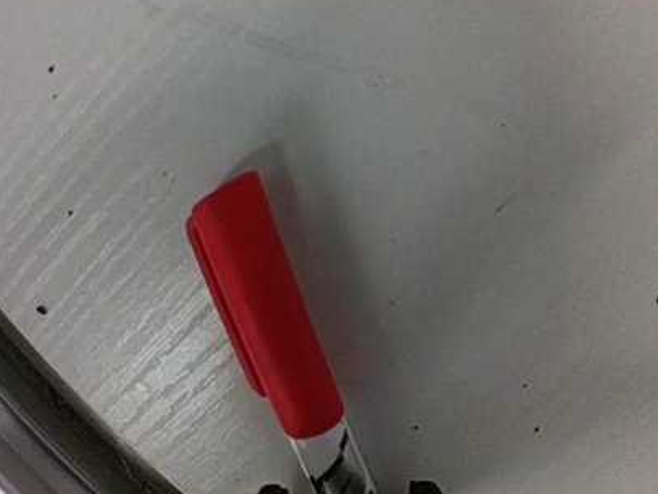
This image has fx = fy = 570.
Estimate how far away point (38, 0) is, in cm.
8.7
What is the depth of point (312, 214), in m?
0.092
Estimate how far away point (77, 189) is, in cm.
9.2
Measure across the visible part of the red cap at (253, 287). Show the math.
True size ≈ 4.2 cm
Endpoints: (218, 190), (308, 437)
Apparent size = √((308 - 218)² + (437 - 190)²) = 263 px
